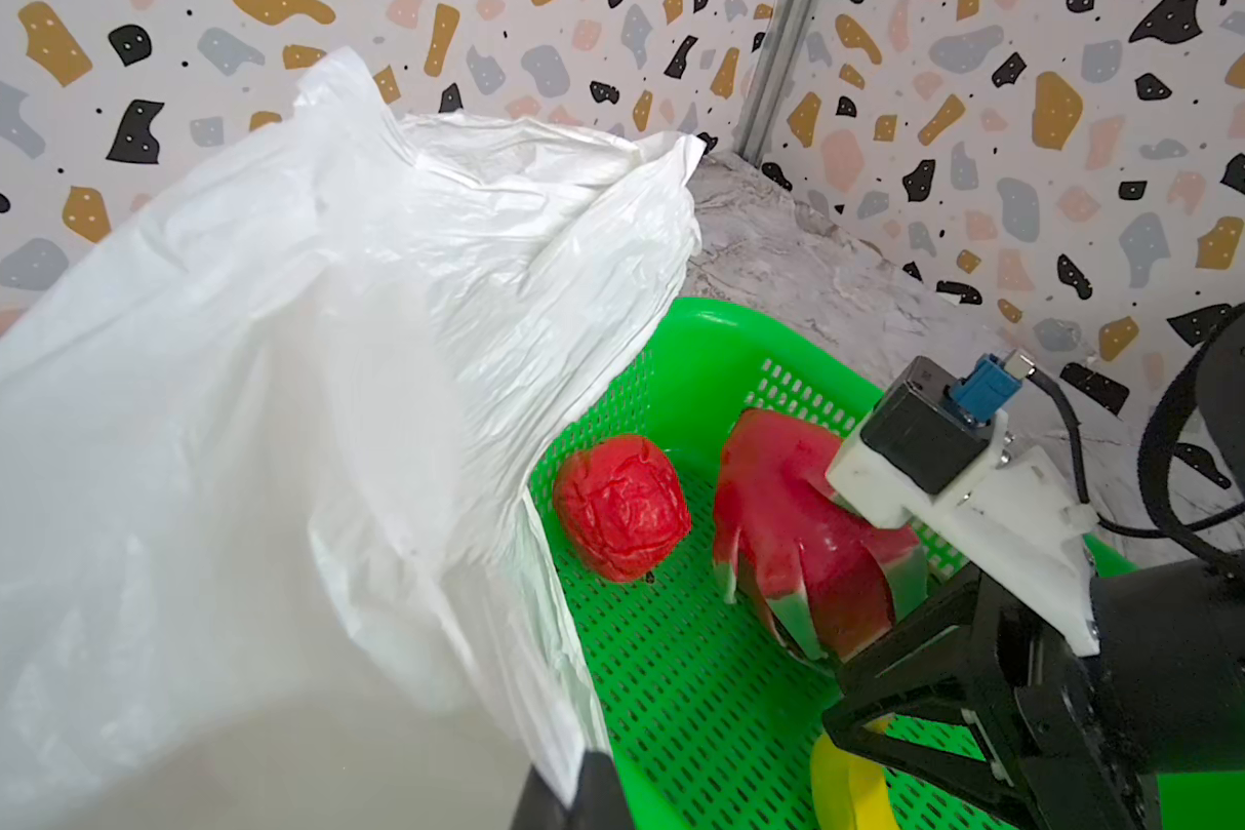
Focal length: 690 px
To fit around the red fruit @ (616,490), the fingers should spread 0.06 m.
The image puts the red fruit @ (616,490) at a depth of 0.35 m.
